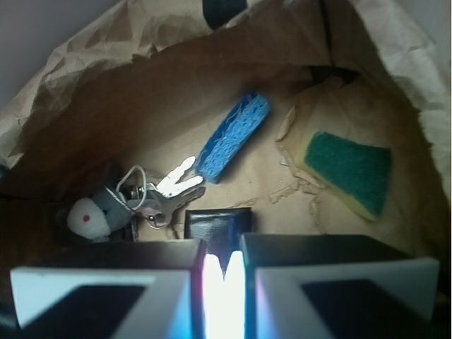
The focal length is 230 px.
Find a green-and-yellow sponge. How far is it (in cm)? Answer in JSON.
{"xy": [355, 169], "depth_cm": 13.8}
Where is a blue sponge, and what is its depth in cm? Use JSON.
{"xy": [250, 112], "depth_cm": 16.2}
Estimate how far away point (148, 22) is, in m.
0.110
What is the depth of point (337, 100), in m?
0.166
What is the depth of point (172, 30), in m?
0.110
